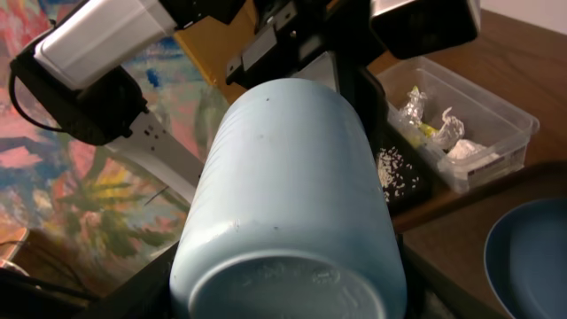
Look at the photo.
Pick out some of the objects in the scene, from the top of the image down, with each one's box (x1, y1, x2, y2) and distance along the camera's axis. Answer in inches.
colorful abstract painting: [0, 0, 229, 295]; 50.1 in
clear plastic container: [377, 58, 540, 193]; 18.5 in
crumpled foil wrapper: [400, 86, 427, 127]; 24.2 in
crumpled foil wrapper: [431, 107, 464, 150]; 20.7 in
black tray: [381, 124, 434, 215]; 20.8 in
crumpled foil wrapper: [447, 139, 485, 160]; 19.4 in
blue plate: [485, 198, 567, 319]; 15.1 in

